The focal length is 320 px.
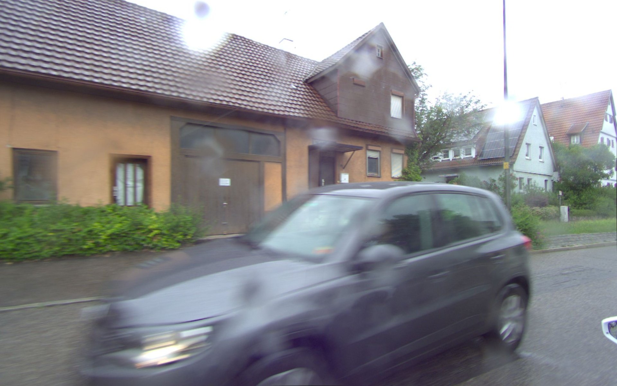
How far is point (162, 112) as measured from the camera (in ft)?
29.9

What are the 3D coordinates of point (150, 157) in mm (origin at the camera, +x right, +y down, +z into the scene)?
(-4500, -1018, 8898)

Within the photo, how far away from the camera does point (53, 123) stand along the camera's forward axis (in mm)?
7684

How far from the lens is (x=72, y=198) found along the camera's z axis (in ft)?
25.9

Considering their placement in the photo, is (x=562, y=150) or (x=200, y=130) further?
(x=562, y=150)

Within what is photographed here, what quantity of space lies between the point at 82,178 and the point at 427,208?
28.2 ft

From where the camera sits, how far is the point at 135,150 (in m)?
8.69

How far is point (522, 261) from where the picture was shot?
327cm

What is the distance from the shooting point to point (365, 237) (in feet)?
13.1

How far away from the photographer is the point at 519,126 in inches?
888

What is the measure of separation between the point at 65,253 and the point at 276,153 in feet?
22.9

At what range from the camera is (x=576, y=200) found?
23.9 metres

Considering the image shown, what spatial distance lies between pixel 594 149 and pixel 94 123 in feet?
102

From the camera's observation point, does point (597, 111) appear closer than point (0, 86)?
No

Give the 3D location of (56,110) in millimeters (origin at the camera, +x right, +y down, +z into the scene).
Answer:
(-6217, -1995, 7739)

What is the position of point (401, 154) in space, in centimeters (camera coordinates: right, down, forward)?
(433, -186, 1516)

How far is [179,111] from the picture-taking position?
9.38 meters

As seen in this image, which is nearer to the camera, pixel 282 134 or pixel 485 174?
pixel 282 134

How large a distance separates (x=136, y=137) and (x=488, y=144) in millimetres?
23226

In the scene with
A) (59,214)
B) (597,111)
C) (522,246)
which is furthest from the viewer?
(597,111)

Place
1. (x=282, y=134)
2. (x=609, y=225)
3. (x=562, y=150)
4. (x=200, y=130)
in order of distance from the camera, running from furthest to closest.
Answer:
1. (x=562, y=150)
2. (x=609, y=225)
3. (x=282, y=134)
4. (x=200, y=130)

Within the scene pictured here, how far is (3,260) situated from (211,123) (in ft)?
19.1

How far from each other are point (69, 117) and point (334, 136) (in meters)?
8.52
